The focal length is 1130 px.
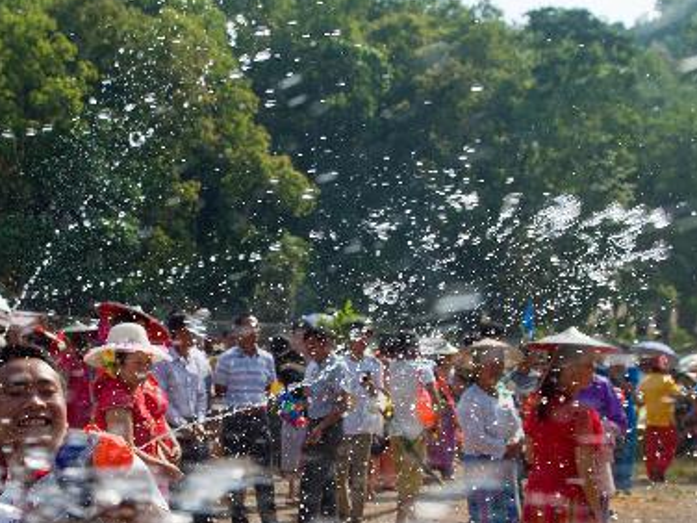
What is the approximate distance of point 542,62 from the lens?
39.6 metres

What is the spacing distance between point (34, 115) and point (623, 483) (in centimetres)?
1149

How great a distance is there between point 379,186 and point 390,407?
88.7 ft

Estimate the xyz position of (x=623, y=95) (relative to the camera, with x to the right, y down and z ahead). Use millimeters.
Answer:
(9590, -5758, 42381)

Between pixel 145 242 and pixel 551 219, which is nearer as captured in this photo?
pixel 145 242

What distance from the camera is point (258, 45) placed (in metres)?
33.1

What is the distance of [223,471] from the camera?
1109 centimetres

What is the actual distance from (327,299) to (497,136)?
919 centimetres

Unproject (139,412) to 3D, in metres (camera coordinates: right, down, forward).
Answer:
(-1.22, 0.88, 6.49)

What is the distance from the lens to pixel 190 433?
31.5ft

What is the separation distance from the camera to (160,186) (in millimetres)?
21572

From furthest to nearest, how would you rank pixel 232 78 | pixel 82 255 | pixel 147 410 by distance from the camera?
1. pixel 232 78
2. pixel 82 255
3. pixel 147 410

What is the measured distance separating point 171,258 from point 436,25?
627 inches

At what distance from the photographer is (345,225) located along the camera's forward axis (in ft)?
119

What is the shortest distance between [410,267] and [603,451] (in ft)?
106

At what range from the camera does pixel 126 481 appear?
8.37 ft

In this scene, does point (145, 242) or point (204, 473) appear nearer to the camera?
point (204, 473)

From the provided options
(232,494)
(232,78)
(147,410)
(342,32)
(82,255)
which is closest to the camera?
(147,410)

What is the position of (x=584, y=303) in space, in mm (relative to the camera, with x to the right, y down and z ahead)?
(7411, 1387, 37155)

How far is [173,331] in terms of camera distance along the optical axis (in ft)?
34.6

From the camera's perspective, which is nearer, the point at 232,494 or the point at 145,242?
the point at 232,494

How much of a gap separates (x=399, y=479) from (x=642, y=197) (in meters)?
35.8

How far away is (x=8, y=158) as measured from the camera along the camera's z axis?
18.3 meters
